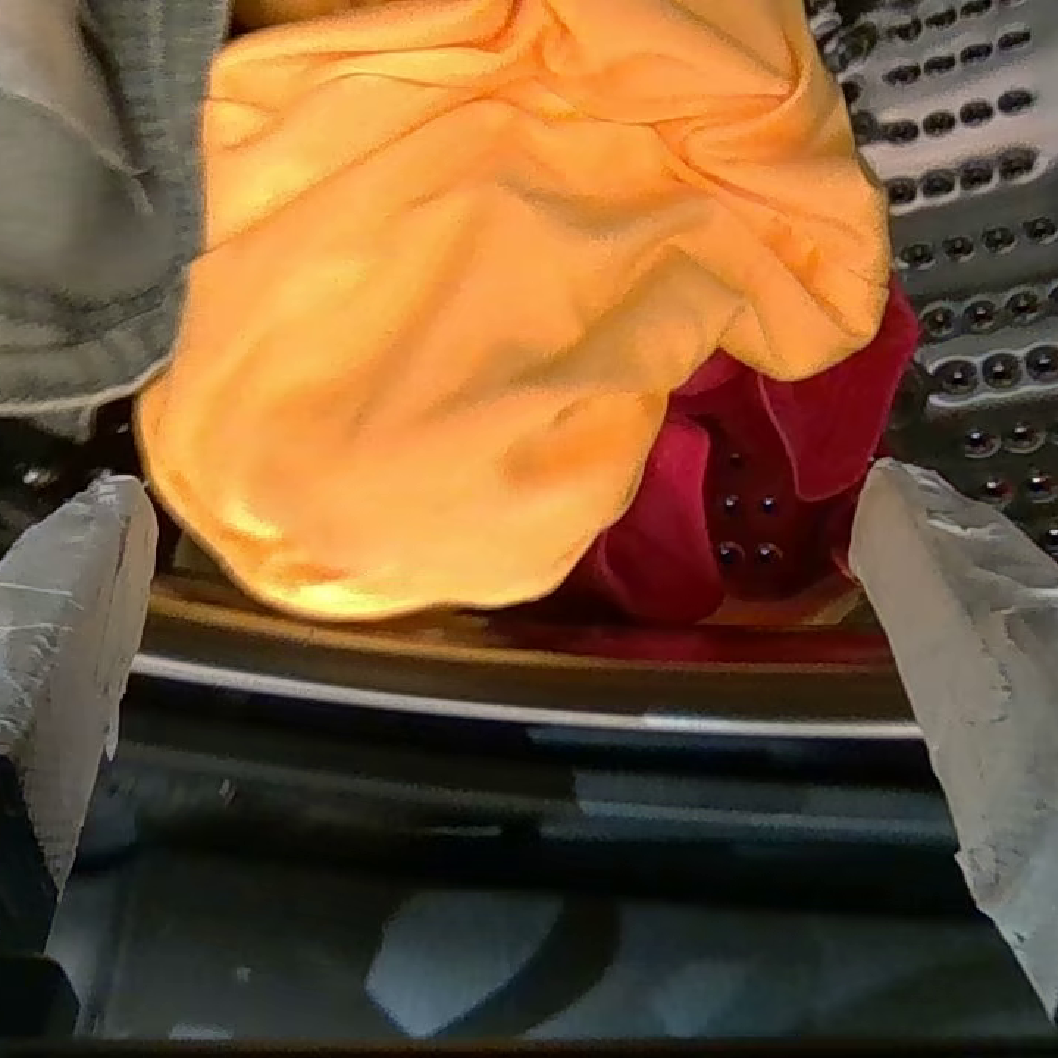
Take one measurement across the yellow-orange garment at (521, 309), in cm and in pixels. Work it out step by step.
Real span ≈ 12.9 cm
Endpoints: (187, 309), (882, 309)
Span in pixels = 882 - 187 = 695 px
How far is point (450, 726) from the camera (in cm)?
17.3
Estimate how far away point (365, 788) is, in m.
0.170
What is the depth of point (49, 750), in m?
0.088
